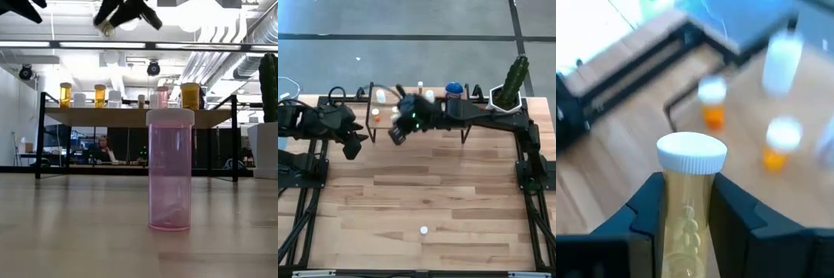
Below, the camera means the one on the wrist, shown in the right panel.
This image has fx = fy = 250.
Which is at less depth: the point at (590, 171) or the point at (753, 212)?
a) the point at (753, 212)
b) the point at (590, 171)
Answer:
a) the point at (753, 212)
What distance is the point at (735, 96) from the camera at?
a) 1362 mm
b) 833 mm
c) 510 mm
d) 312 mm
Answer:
d) 312 mm
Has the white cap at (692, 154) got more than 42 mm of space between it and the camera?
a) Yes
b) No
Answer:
a) Yes
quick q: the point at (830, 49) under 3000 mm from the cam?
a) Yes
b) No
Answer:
a) Yes
